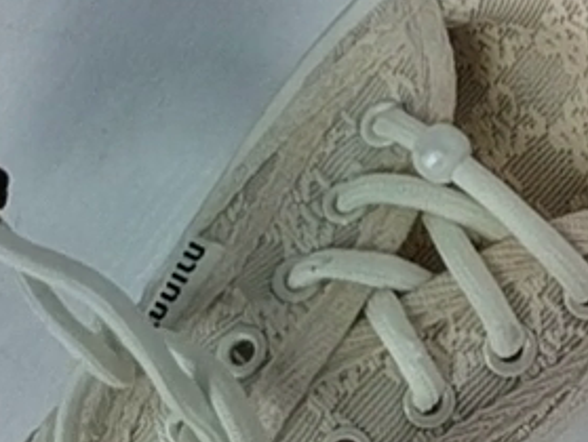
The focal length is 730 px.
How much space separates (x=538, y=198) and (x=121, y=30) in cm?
14.1

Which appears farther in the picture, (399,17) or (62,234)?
(62,234)

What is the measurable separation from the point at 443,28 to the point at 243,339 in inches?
2.54

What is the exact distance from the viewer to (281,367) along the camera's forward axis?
118 mm

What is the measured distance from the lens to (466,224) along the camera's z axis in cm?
11.7

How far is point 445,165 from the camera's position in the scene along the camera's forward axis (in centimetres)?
11.3

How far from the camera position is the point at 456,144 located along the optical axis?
0.373ft

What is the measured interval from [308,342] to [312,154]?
1.39 inches

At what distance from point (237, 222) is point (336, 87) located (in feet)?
0.102

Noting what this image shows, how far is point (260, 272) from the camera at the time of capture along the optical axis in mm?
126

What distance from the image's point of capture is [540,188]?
0.433 feet

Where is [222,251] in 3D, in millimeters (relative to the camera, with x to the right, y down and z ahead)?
(-13, 6, 132)

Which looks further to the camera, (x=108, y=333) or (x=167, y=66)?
(x=167, y=66)

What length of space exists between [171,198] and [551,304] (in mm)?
122

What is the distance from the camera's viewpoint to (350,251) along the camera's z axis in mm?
119

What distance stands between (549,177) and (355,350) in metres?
0.050

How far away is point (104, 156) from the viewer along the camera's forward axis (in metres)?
0.217

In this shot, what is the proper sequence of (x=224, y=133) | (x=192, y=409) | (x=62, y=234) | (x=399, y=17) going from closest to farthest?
(x=192, y=409) → (x=399, y=17) → (x=224, y=133) → (x=62, y=234)

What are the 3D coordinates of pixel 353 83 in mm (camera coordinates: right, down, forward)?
(11, -25, 132)

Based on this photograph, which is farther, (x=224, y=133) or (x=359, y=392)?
(x=224, y=133)

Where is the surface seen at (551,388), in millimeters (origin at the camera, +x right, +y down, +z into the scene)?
(43, 28, 113)

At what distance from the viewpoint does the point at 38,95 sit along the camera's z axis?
0.229 m

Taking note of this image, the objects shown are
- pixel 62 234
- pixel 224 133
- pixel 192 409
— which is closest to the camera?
pixel 192 409
